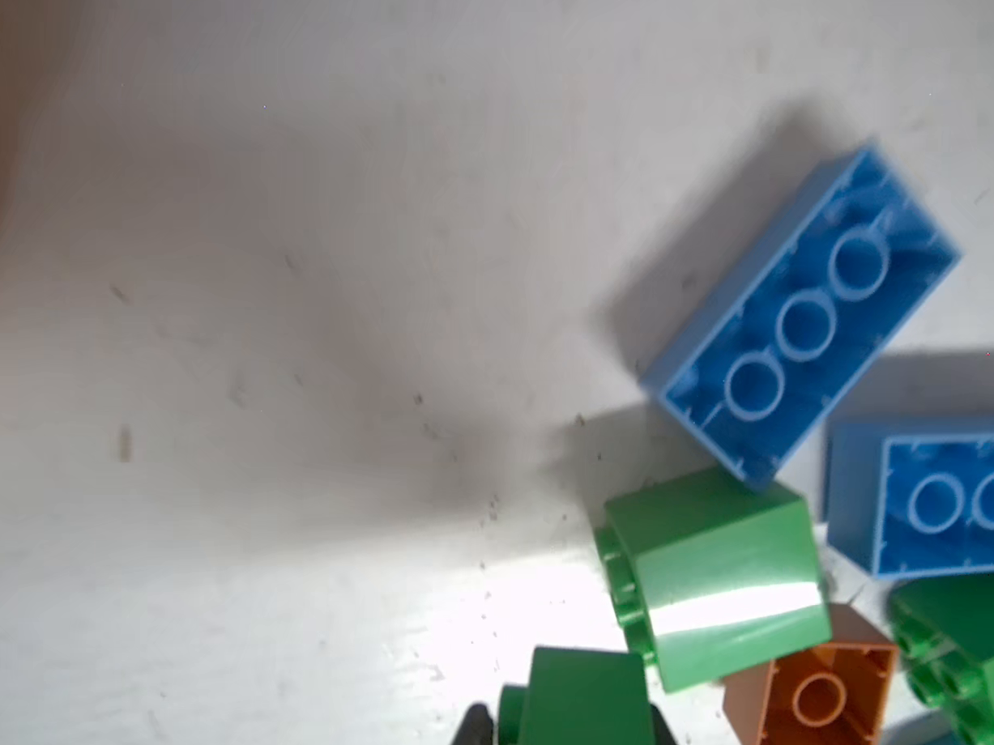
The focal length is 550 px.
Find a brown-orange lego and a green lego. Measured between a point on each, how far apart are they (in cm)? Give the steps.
Brown-orange lego: at (802, 704), depth ≈ 13.6 cm
Green lego: at (705, 549), depth ≈ 11.2 cm
Offset in the image plane ≈ 5.2 cm
Depth offset = 13.6 − 11.2 = 2.4 cm
Total distance = √(offset in the image plane² + depth offset²) = √(5.2² + 2.4²) = 5.7 cm
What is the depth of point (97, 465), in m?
0.127
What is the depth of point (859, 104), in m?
0.129
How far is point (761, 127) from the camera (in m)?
0.128
